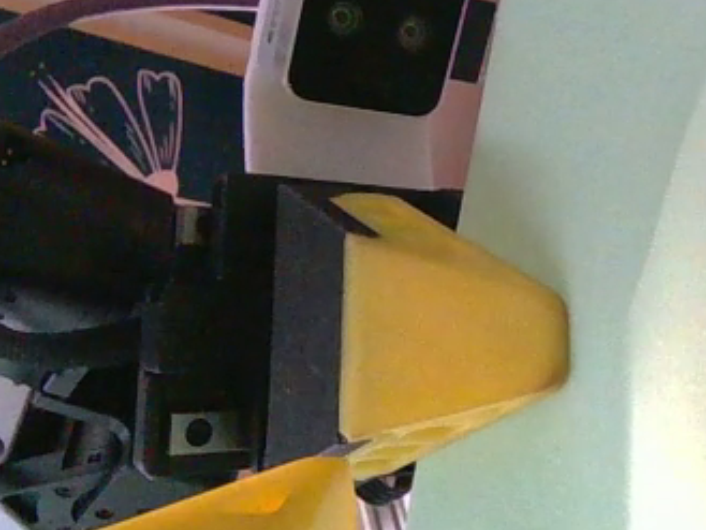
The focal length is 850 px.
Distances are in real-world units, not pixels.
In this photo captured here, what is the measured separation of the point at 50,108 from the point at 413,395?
64.5 cm

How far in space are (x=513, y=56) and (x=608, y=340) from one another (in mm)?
58

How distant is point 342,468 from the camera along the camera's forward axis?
0.300 feet

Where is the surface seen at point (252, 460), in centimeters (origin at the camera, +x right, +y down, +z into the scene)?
(-2.1, 4.3, 19.8)

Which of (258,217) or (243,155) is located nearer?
(258,217)

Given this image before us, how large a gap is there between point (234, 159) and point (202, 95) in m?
0.06

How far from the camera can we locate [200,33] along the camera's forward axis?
70.5 cm

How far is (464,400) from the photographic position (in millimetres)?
132

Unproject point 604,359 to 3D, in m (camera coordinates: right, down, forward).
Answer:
(0.034, 0.013, 0.114)

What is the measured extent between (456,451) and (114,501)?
17.3cm

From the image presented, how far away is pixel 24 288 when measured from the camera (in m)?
0.24

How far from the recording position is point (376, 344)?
0.454ft

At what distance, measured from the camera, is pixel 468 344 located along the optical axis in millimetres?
133

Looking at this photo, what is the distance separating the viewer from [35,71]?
2.305 ft

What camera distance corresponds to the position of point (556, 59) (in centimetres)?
13.3

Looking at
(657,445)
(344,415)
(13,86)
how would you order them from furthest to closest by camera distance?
(13,86) > (344,415) > (657,445)

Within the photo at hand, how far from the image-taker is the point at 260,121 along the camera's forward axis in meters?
0.21

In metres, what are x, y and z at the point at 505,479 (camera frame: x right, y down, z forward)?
(0.025, 0.035, 0.139)

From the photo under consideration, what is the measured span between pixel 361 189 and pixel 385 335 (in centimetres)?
6.7

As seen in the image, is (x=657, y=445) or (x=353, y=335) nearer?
(x=657, y=445)

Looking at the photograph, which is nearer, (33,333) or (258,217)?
(258,217)

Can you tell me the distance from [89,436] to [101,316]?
0.07m

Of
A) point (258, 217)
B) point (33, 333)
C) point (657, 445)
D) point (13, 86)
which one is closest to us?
point (657, 445)
